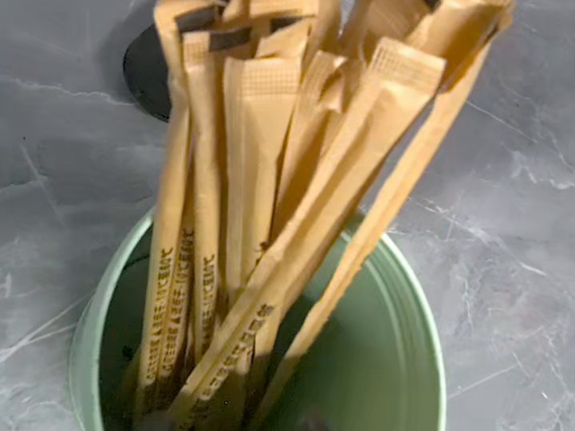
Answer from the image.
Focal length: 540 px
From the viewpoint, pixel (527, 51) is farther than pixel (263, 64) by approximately 34.9 centimeters.
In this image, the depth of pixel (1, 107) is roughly 28.0 centimeters.
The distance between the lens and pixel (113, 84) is 30.8 centimeters.
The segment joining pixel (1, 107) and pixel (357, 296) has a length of 21.6 centimeters.
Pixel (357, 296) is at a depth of 19.9 centimeters.
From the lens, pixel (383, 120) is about 12.3 centimeters away.
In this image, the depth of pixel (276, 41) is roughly 10.6 centimeters.
